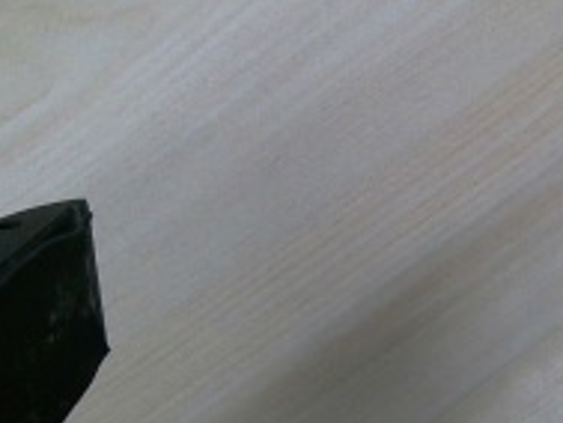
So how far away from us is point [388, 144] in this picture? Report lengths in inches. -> Approximately 6.5 inches.
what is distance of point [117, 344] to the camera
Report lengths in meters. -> Approximately 0.165 meters.
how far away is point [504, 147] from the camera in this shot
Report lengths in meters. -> Approximately 0.161 meters.
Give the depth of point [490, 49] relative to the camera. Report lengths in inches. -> Approximately 6.5 inches.
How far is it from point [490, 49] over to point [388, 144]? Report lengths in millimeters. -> Approximately 37 millimeters.
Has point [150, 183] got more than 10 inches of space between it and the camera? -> No.
